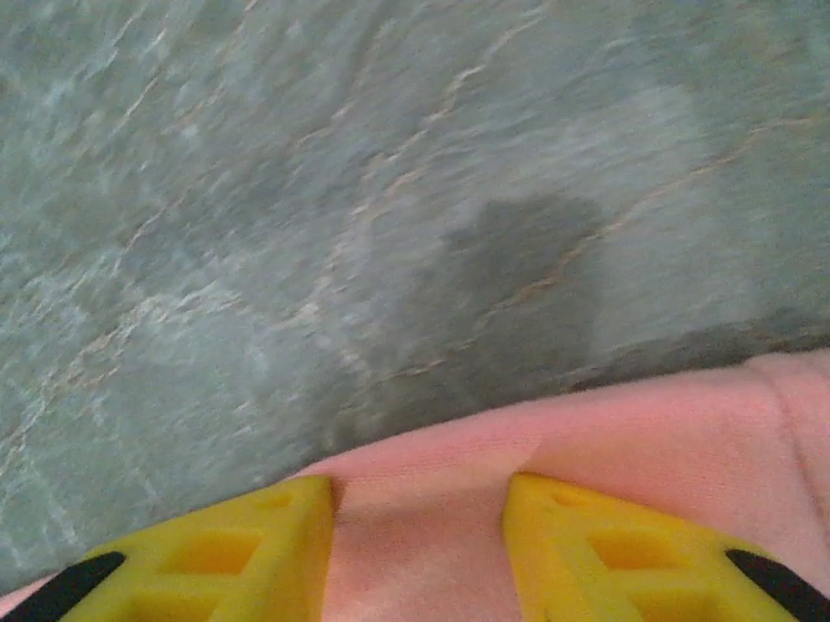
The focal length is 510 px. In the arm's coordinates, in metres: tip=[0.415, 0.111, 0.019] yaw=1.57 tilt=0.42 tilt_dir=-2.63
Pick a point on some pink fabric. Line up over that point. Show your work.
Pink fabric: pixel (724, 450)
Where the gripper would land: (422, 497)
Gap right in the image ≈ 0.049 m
Gap up in the image ≈ 0.014 m
Image right, in the arm's axes = (cos(yaw), sin(yaw)) = (cos(1.57), sin(1.57)) = (0.001, 1.000)
Image up, in the arm's axes = (-sin(yaw), cos(yaw)) = (-1.000, 0.001)
Move = gap right × image right + gap up × image up = 0.049 × (0.001, 1.000) + 0.014 × (-1.000, 0.001) = (-0.014, 0.049) m
Goal = tip + move = (0.415, 0.111) + (-0.014, 0.049) = (0.401, 0.160) m
Distance to move = √((-0.014)² + 0.049²) = 0.051 m
Lined up already (within 0.02 m)? 0.051 ≥ 0.02, so no
